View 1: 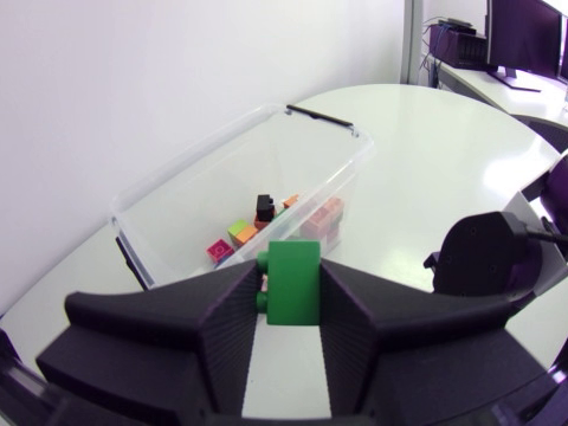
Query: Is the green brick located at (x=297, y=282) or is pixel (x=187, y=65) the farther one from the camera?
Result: Pixel (x=187, y=65)
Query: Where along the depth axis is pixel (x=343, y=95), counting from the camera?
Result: 80.4 cm
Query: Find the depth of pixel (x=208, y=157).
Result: 34.4 cm
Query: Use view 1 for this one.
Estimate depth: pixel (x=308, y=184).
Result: 42.6 cm
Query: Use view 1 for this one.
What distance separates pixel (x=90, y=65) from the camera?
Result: 33.7 cm
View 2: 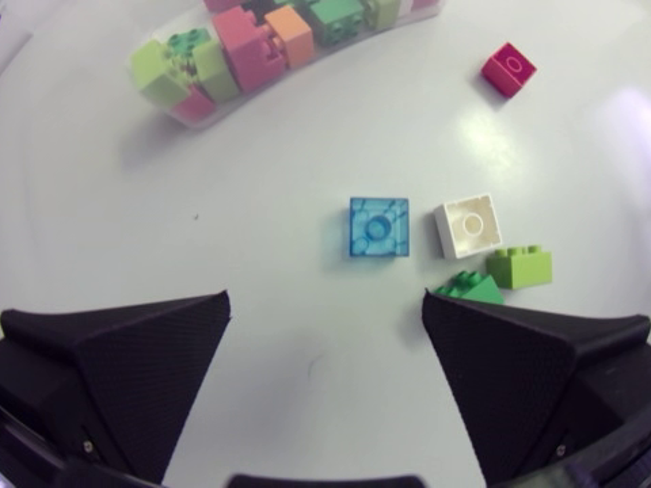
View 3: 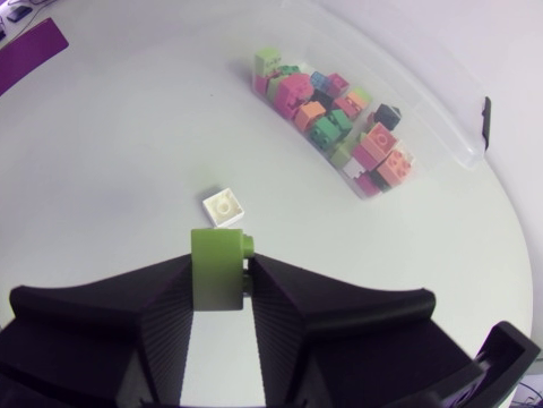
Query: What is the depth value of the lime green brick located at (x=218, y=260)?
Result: 9.5 cm
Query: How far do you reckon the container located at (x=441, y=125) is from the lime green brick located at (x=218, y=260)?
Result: 18.4 cm
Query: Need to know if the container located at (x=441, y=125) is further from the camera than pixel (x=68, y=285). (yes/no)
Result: No
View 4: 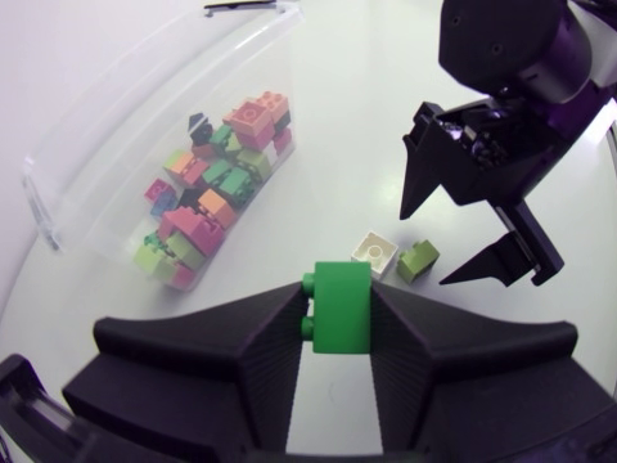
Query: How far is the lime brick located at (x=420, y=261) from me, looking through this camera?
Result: 23.5 cm
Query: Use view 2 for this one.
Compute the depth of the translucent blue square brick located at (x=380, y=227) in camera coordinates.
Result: 16.0 cm
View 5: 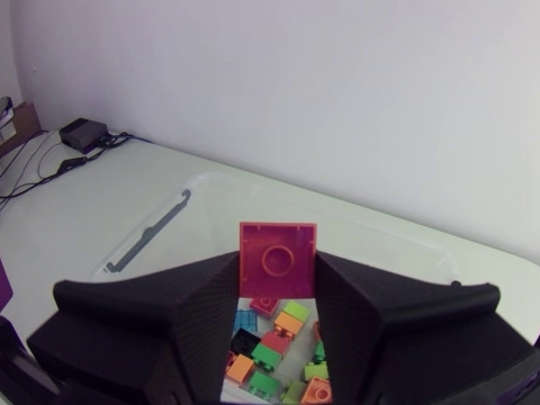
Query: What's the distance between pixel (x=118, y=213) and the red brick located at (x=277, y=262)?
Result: 49.5 cm
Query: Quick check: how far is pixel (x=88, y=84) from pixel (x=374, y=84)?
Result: 94.3 cm
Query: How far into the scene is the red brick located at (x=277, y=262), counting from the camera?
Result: 10.2 cm
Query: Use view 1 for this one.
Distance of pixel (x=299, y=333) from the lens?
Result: 32.1 cm
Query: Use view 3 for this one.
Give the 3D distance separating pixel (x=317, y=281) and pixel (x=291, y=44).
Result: 24.7 cm
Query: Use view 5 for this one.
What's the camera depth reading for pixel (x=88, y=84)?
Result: 69.8 cm
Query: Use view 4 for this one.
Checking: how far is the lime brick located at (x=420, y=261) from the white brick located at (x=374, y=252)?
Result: 4.3 cm
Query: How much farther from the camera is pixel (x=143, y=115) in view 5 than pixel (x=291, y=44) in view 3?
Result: 42.2 cm
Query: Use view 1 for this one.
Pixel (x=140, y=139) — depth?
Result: 49.3 cm
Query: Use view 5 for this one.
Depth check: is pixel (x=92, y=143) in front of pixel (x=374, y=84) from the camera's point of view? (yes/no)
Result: No
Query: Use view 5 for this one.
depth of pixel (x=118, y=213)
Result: 47.6 cm
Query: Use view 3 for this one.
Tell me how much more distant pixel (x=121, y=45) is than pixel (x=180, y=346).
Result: 26.8 cm
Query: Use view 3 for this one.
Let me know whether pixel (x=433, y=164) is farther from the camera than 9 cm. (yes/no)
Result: Yes
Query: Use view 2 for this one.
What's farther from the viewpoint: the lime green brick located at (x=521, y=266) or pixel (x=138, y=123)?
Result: Pixel (x=138, y=123)
